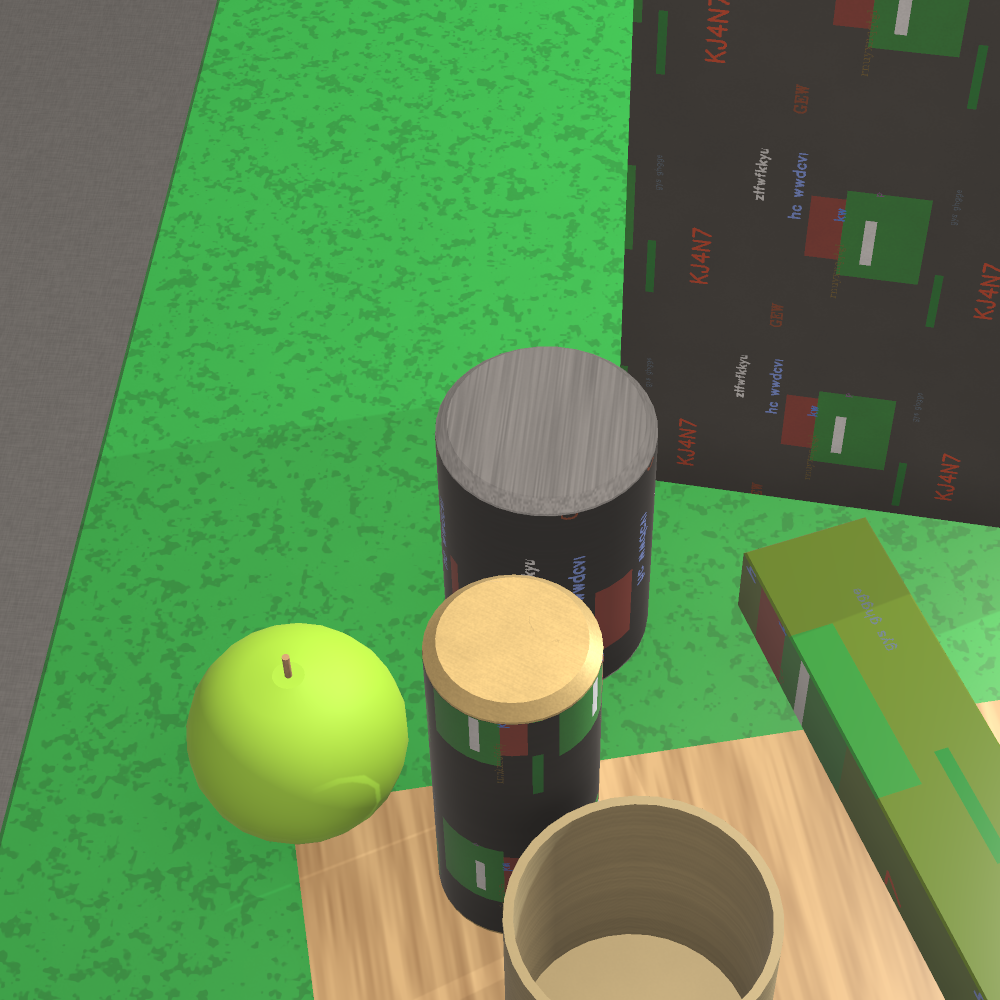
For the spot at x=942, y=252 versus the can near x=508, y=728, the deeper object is the spot at x=942, y=252.
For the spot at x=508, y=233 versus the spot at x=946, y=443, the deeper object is the spot at x=508, y=233.
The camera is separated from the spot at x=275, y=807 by 70.9 cm.
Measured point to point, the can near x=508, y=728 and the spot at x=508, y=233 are 36.1 cm apart.
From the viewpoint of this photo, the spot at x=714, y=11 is 67.5 cm away.
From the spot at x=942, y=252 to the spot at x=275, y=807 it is 28.6 cm.
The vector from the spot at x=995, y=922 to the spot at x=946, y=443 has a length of 19.0 cm.
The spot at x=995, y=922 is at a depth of 69.1 cm.
